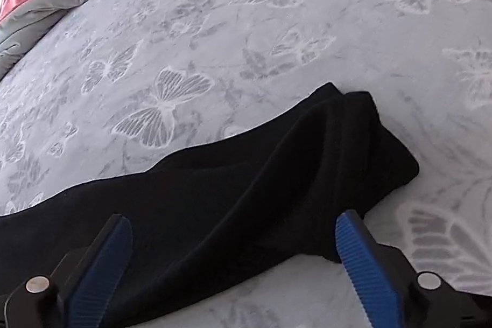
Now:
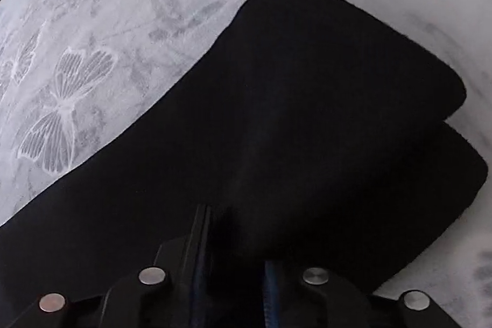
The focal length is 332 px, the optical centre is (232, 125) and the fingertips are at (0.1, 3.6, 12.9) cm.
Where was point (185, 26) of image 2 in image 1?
[267, 73]
